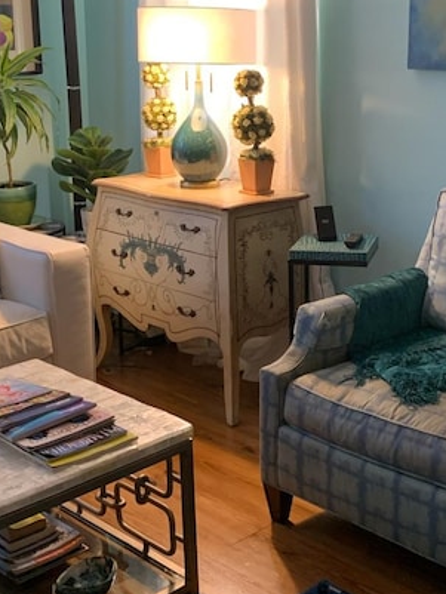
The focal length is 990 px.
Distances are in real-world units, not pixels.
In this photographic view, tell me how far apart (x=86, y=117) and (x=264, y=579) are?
2.68 meters

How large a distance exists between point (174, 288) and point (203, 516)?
36.2 inches

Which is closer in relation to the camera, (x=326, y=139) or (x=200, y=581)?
(x=200, y=581)

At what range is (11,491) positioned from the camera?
2128 mm

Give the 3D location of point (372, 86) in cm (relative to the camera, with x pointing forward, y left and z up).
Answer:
(336, -52, 73)

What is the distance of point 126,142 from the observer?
14.6 feet

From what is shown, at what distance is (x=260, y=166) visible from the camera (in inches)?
135

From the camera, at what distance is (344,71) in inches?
136

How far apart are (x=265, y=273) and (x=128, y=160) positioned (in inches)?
40.4

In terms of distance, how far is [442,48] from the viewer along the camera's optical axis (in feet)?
10.1

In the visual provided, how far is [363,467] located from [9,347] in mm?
1258

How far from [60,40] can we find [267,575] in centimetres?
274

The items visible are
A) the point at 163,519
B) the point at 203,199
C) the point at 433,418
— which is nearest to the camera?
the point at 433,418

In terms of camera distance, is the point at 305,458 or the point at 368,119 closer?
the point at 305,458

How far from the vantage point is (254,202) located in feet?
10.9

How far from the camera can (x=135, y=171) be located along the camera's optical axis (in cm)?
443

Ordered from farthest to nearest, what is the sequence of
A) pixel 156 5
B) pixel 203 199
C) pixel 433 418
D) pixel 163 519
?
pixel 156 5
pixel 203 199
pixel 163 519
pixel 433 418

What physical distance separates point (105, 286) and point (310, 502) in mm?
1453

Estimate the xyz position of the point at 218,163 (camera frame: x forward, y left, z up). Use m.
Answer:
(3.57, 0.02, 0.48)

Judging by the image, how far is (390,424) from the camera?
243 centimetres

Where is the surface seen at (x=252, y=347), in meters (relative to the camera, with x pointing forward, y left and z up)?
(3.85, -0.12, -0.19)

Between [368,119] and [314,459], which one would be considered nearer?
[314,459]

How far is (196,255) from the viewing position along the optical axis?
11.2 ft
